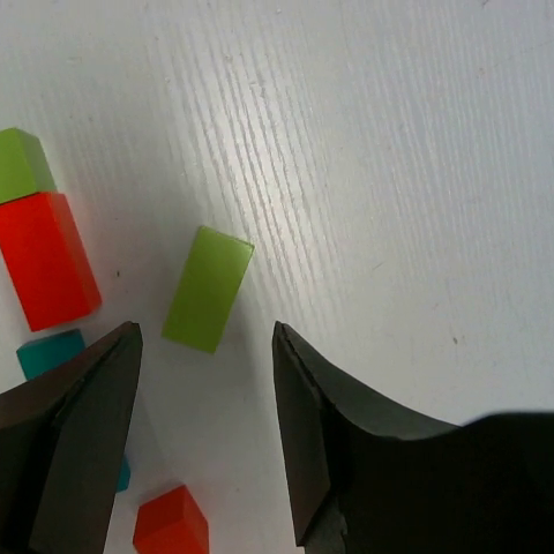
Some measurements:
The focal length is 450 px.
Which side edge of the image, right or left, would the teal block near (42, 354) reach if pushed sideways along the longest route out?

right

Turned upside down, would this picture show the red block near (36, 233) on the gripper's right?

yes

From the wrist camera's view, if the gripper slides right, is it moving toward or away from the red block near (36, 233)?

away from

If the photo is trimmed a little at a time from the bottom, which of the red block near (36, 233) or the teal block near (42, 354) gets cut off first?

the teal block

